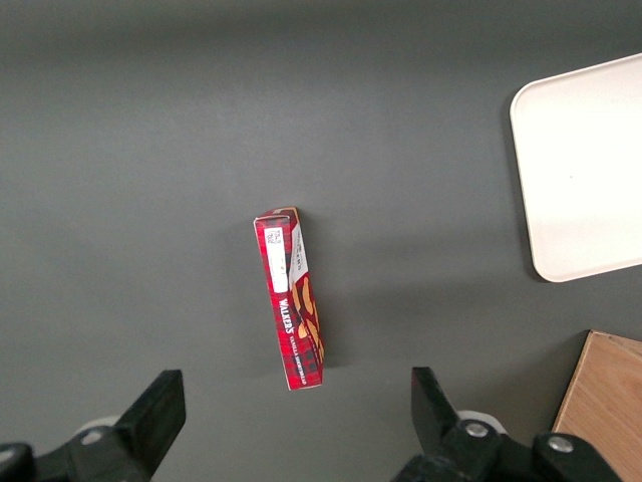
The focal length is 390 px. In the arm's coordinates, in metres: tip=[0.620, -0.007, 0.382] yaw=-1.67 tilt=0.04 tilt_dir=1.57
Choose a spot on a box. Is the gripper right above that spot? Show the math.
Box: at (292, 299)
Where the gripper would land: (323, 237)
Error right in the image ≈ -0.034 m
Error up in the image ≈ -0.059 m
Image right, in the arm's axes = (cos(yaw), sin(yaw)) = (cos(-1.67), sin(-1.67)) = (-0.099, -0.995)
Image up, in the arm's axes = (-sin(yaw), cos(yaw)) = (0.995, -0.099)
Move = error right × image right + error up × image up = -0.034 × (-0.099, -0.995) + (-0.059) × (0.995, -0.099) = (-0.055, 0.040) m
New position = tip + move = (0.620, -0.007) + (-0.055, 0.040) = (0.565, 0.033) m
Length of the move = √((-0.055)² + 0.040²) = 0.068 m
Lined up (within 0.02 m)? 0.068 ≥ 0.02, so no
